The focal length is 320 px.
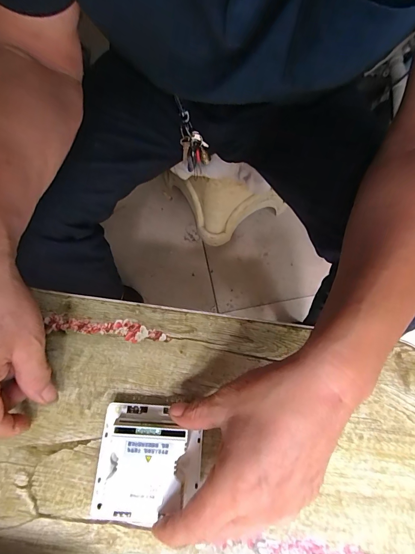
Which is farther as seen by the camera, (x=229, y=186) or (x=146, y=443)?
(x=229, y=186)

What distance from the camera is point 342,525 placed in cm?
26.8

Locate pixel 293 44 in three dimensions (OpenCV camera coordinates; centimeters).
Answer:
(7.0, -19.1, 25.9)

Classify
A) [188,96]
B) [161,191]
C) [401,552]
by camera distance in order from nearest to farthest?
[401,552] → [188,96] → [161,191]

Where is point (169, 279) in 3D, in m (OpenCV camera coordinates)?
(-0.103, 0.006, 0.849)

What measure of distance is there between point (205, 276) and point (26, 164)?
0.600 meters

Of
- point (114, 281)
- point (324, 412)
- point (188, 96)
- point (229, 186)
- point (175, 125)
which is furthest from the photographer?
point (229, 186)

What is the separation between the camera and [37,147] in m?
0.288

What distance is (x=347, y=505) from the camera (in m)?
0.272

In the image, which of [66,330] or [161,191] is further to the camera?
[161,191]

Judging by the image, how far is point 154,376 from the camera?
0.305 meters

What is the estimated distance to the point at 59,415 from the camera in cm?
29.2

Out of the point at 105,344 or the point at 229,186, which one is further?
the point at 229,186

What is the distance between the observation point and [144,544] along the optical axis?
0.851ft

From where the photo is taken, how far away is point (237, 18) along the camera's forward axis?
0.264m

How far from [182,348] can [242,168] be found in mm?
439

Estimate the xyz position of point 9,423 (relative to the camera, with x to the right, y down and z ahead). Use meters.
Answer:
(-0.159, 0.117, 0.252)

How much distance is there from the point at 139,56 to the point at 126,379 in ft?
1.095

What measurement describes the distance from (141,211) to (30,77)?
0.618m

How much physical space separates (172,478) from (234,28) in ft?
1.224

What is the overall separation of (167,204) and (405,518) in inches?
32.65

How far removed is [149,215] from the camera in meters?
0.914

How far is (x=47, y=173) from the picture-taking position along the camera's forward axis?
0.979 ft
